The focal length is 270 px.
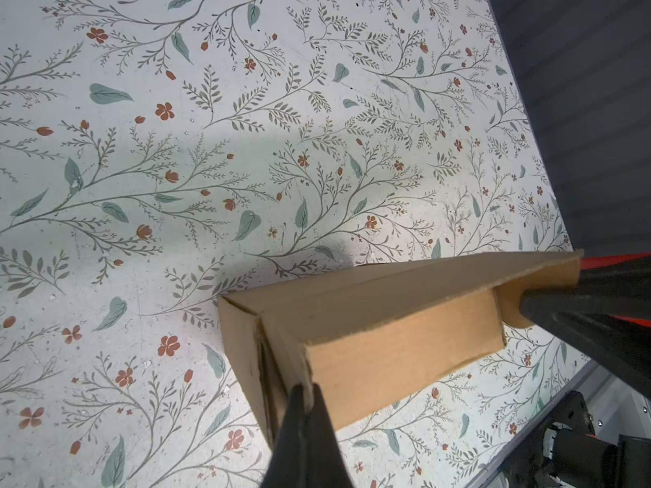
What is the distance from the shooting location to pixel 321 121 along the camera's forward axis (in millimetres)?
328

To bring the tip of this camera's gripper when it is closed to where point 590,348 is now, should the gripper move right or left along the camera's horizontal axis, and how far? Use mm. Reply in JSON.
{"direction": "right", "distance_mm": 139}

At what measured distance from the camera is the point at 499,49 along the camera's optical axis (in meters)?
0.529

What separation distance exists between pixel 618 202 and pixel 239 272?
2.171ft

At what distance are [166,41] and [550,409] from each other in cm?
66.1

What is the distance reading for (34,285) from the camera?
0.188m

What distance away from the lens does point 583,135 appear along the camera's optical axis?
1.777 feet

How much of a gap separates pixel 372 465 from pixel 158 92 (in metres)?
0.408

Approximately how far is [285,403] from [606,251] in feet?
2.305

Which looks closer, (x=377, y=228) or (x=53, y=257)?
(x=53, y=257)

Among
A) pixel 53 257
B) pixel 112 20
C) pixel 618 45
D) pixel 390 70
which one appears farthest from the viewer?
pixel 618 45

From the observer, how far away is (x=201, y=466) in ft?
0.721

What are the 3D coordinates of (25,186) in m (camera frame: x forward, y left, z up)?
(0.194, 0.232, 0.042)

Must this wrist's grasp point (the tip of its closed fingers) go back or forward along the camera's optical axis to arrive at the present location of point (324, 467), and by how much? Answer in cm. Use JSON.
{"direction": "back", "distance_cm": 3.2}

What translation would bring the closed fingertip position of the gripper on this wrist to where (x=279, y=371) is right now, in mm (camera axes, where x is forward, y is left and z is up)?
(4, 9, 8)

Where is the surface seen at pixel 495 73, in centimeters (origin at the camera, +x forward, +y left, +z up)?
(51.1, -29.8, 28.3)

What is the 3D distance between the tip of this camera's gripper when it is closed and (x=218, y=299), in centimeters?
16.1

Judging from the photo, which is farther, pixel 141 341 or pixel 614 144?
pixel 614 144

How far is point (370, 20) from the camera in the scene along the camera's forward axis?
1.284 ft

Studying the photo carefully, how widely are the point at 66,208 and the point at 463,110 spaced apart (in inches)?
20.56

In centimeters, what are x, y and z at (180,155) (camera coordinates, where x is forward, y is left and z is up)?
(24.9, 13.8, 7.8)

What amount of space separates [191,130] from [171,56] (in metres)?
0.073

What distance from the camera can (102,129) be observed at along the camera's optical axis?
0.732 feet

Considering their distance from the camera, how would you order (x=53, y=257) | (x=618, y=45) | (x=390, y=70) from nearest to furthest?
(x=53, y=257), (x=390, y=70), (x=618, y=45)

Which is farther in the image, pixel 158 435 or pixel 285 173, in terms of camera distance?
pixel 285 173

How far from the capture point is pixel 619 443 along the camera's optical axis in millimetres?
365

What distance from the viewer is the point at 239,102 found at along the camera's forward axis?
0.285m
